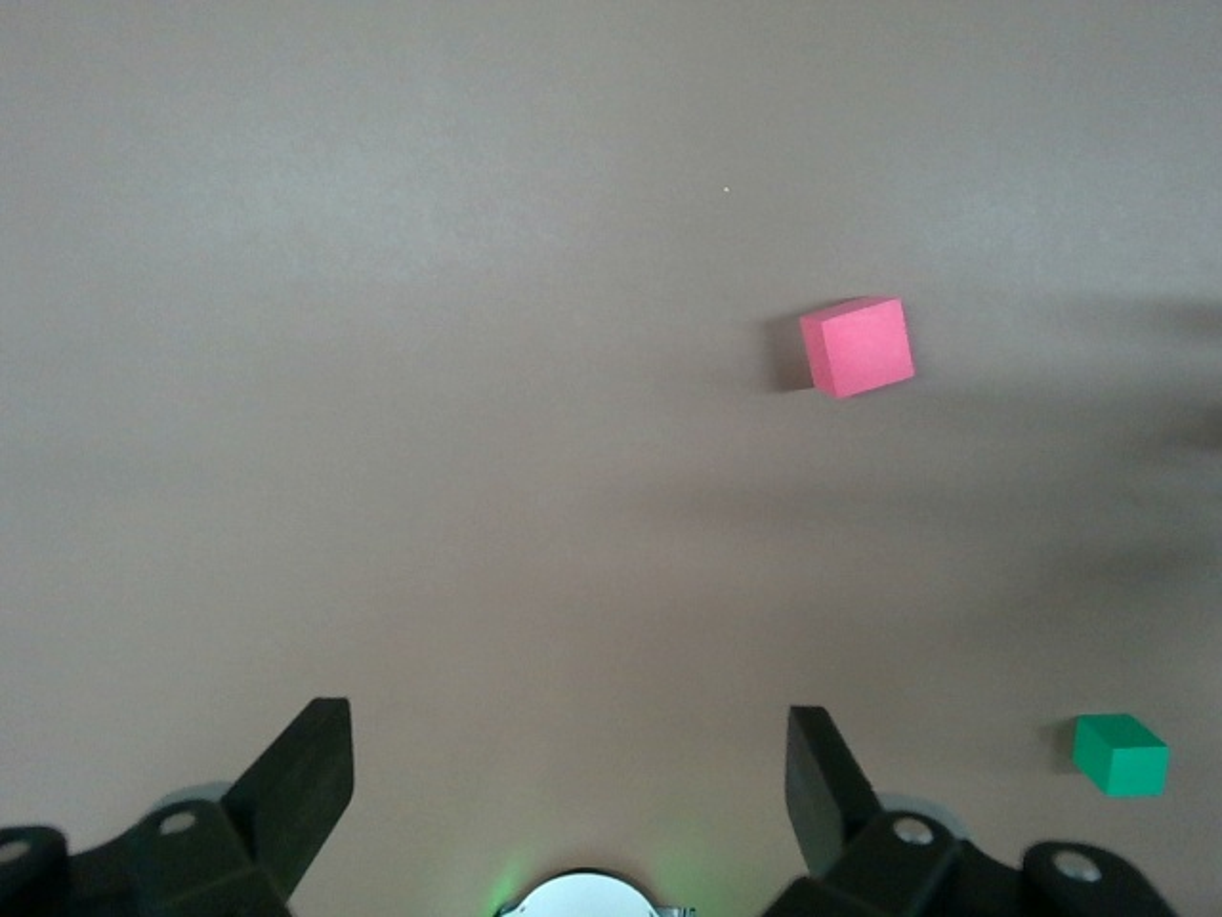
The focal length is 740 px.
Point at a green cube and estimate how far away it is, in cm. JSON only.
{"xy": [1121, 755], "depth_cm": 63.9}
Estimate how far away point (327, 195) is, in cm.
56.5
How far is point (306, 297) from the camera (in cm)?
58.3
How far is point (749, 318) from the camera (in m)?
0.591
